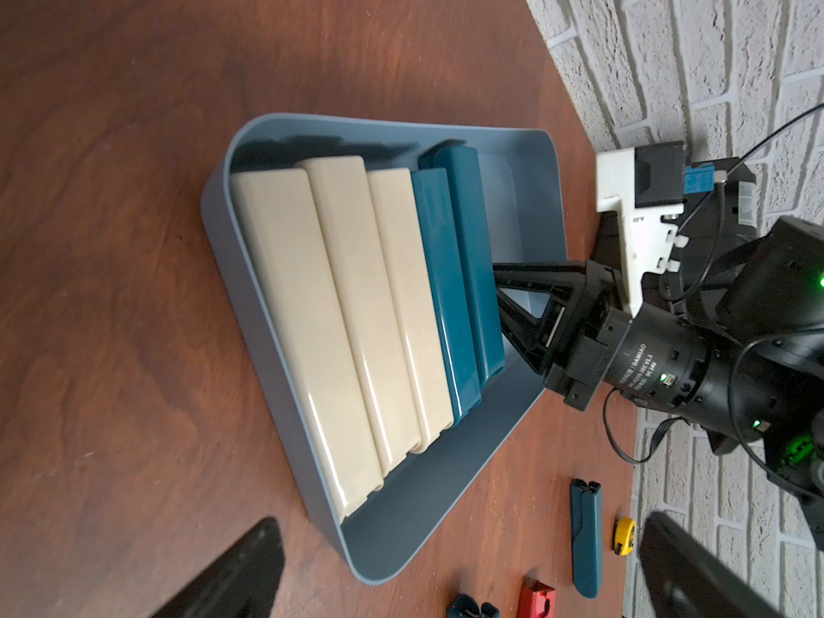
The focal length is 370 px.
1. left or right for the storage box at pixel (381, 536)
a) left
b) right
a) left
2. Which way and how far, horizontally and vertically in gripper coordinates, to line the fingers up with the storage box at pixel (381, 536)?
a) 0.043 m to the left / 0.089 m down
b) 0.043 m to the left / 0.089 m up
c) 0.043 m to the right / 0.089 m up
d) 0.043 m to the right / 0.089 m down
a) 0.043 m to the left / 0.089 m down
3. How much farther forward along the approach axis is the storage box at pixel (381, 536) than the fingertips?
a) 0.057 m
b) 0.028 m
a) 0.057 m
